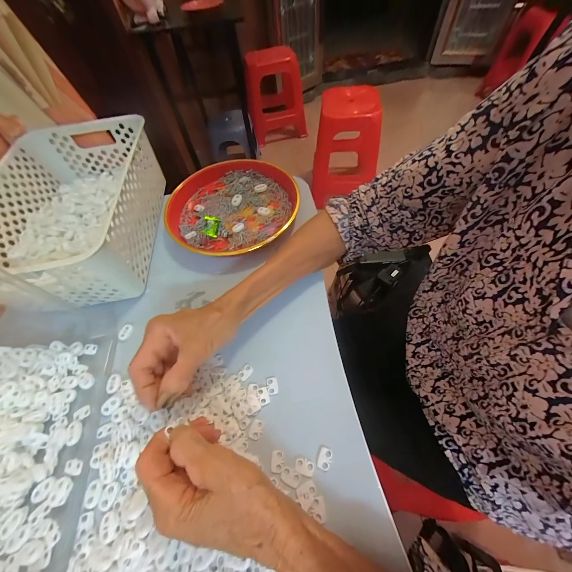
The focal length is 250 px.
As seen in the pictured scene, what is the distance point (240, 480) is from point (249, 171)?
469 mm

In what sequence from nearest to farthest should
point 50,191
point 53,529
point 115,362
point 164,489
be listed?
point 164,489 → point 53,529 → point 115,362 → point 50,191

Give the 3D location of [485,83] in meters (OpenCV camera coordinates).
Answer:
(1.495, -1.513, 1.873)

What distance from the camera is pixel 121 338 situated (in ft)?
1.084

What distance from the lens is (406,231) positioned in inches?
13.01

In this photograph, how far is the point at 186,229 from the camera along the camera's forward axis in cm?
42.1

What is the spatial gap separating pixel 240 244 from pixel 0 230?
13.15 inches

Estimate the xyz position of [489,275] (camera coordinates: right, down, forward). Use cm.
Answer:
(19.3, -1.0, 23.8)

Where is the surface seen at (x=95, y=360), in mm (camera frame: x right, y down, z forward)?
(-239, 94, 314)

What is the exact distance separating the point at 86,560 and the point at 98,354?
0.192 metres

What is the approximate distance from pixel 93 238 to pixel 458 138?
44.0 cm

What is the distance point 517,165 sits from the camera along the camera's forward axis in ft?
0.653

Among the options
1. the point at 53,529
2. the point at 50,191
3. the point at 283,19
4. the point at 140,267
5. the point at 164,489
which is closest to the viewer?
the point at 164,489

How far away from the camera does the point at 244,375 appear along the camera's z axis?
0.293 meters

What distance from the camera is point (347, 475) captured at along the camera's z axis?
0.767 ft

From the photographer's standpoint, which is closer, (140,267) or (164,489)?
(164,489)

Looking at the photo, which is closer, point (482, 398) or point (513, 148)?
point (513, 148)

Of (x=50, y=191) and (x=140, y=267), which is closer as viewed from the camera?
(x=140, y=267)

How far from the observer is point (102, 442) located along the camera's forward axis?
0.268 metres

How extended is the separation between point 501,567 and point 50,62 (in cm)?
125.3

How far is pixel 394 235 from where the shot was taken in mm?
332

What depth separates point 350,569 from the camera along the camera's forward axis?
171 mm

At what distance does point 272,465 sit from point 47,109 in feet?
2.008
